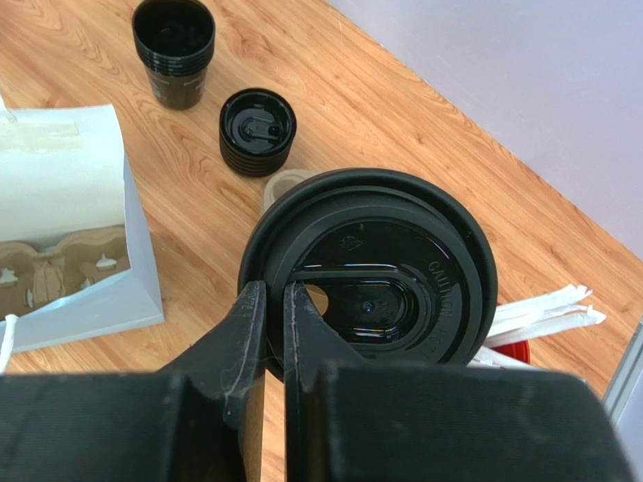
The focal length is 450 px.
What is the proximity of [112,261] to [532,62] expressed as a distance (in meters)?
0.562

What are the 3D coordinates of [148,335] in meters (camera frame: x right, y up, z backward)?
(-0.195, -0.107, -0.483)

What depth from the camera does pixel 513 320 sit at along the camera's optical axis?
426 mm

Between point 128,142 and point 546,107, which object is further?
point 546,107

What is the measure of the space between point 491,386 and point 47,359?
20.76 inches

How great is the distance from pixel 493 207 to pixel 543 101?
0.150m

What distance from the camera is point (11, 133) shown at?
272mm

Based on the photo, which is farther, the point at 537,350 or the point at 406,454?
the point at 537,350

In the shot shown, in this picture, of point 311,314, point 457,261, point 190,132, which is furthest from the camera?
point 190,132

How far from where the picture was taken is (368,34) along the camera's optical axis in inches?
27.20

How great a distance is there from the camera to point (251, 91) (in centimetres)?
51.8

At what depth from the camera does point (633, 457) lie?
60.9 cm

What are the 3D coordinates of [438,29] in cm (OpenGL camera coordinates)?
(15.6, 28.6, -61.7)

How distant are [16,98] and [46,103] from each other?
0.037 m

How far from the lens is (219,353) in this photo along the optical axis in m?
0.084

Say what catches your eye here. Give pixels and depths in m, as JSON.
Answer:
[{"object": "takeout coffee", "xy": [376, 273], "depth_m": 0.147}]

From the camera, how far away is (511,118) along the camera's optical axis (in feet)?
2.142

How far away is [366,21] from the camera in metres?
0.675
